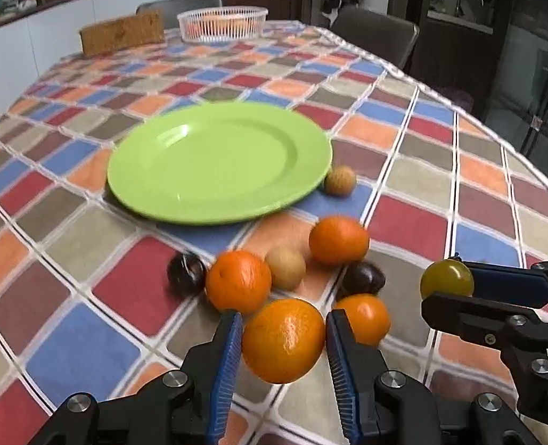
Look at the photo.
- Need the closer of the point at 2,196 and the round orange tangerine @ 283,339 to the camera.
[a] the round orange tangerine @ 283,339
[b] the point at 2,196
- a
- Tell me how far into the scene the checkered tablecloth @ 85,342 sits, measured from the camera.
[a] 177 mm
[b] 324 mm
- a
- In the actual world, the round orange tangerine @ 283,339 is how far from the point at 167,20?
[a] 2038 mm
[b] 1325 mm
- b
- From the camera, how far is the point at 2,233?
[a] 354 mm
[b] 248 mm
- b
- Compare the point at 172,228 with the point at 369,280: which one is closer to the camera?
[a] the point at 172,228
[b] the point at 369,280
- b
